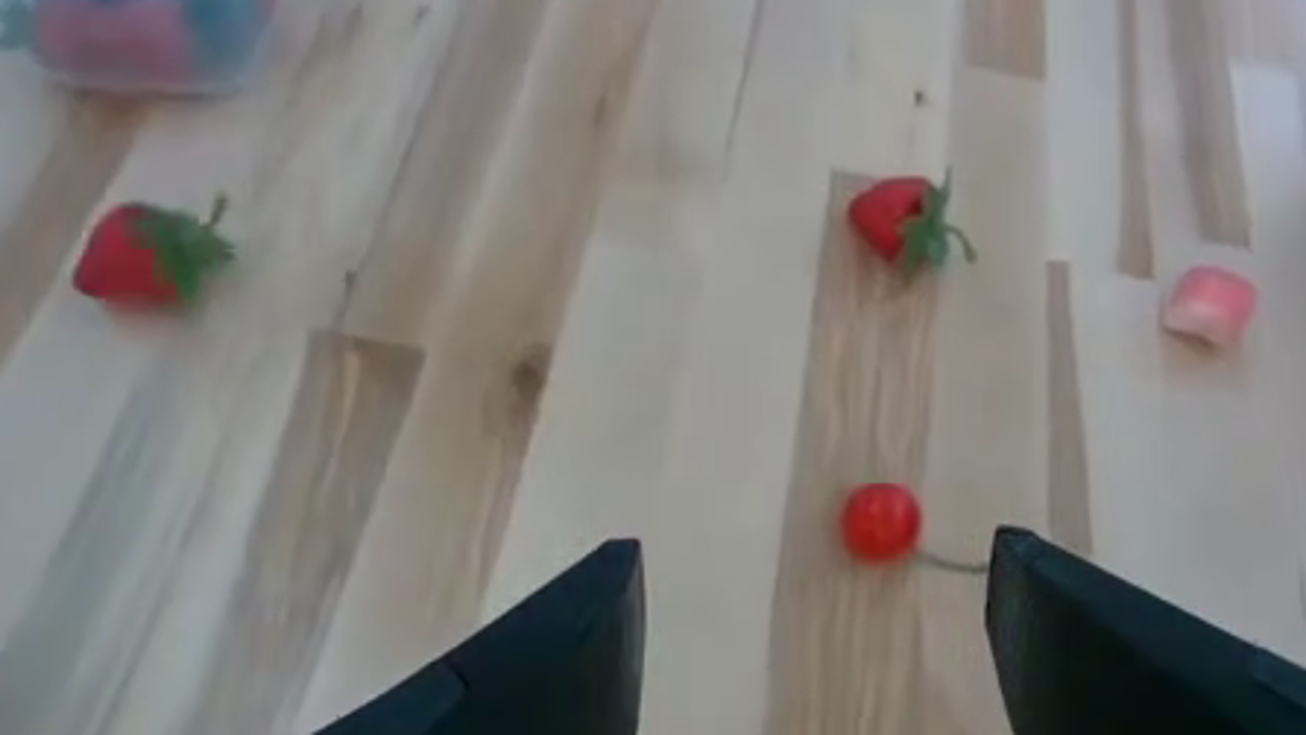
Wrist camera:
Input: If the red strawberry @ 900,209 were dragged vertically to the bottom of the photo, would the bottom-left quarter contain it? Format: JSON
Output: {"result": "no"}
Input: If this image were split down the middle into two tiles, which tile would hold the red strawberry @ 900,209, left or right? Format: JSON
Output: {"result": "right"}
